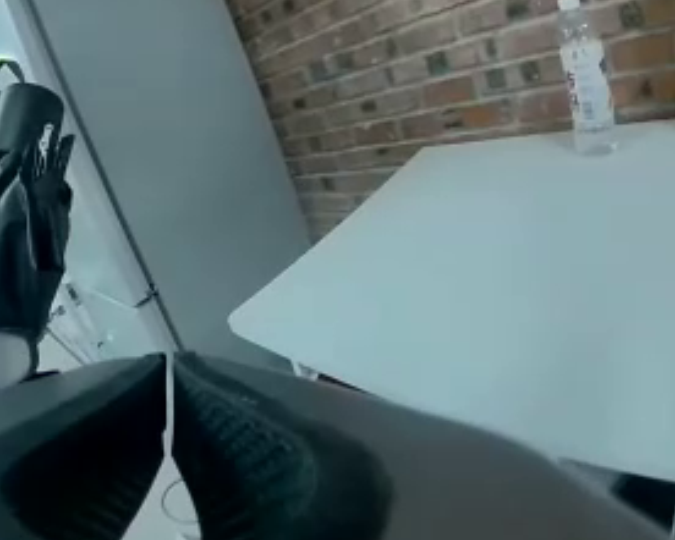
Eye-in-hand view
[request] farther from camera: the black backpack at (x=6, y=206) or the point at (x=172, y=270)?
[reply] the point at (x=172, y=270)
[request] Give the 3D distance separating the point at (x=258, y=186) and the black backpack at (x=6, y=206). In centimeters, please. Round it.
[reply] 78 centimeters
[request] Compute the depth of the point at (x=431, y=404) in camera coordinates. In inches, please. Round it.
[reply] 12 inches
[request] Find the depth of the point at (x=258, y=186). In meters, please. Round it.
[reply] 0.87 meters
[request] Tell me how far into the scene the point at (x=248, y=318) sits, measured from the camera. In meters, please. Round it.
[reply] 0.44 meters
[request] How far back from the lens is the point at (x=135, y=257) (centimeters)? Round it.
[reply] 63 centimeters
